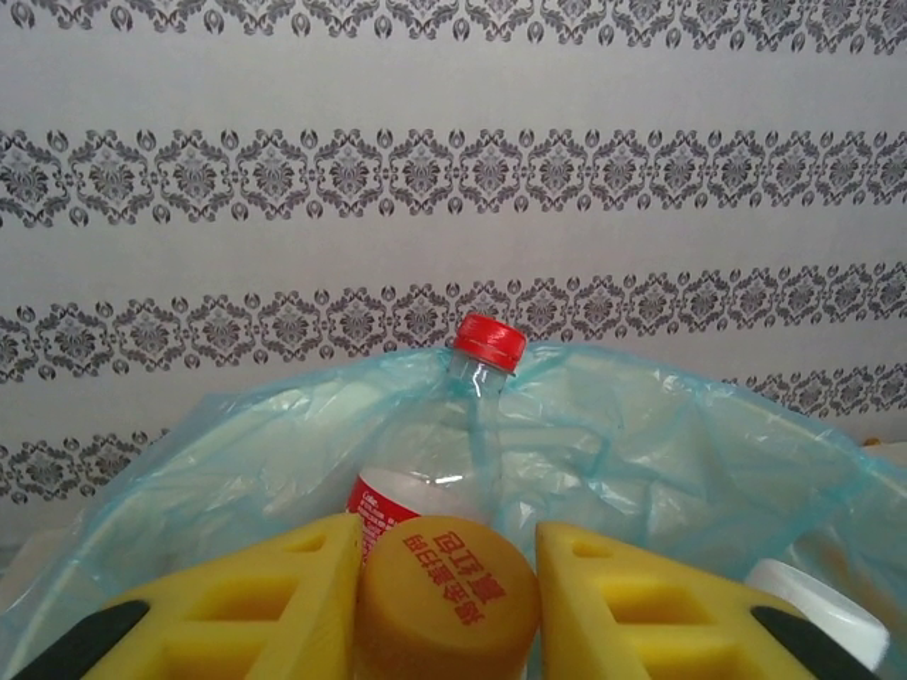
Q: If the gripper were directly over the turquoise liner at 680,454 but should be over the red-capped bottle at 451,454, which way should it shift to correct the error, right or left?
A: left
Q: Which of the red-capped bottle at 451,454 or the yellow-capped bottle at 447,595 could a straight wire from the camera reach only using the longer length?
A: the red-capped bottle
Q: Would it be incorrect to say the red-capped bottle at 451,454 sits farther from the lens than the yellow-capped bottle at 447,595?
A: no
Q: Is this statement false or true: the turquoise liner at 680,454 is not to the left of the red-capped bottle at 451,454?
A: true
